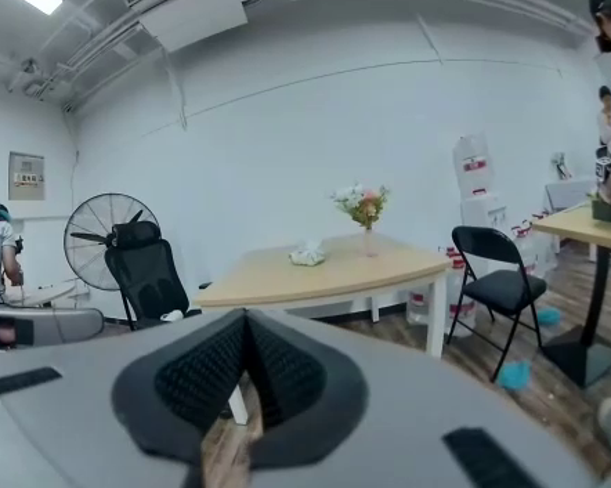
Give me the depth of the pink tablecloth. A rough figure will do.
I don't see the pink tablecloth anywhere in the frame.
What distance is point <350, 109> from the camera at? A rough figure will do.
Point <350, 109> has a depth from the camera of 1.6 meters.
What is the depth value of the wipe pack? A rough figure will do.
The distance between the camera and the wipe pack comes out to 1.0 meters.
